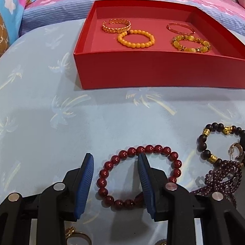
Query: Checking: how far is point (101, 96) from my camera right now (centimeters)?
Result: 17 centimeters.
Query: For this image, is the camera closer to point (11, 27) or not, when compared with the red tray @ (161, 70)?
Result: No.
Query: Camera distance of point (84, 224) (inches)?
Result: 4 inches.
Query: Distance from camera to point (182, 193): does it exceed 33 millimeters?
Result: Yes.
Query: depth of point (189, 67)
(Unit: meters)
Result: 0.15 meters.
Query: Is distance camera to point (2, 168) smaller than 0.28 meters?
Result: Yes.
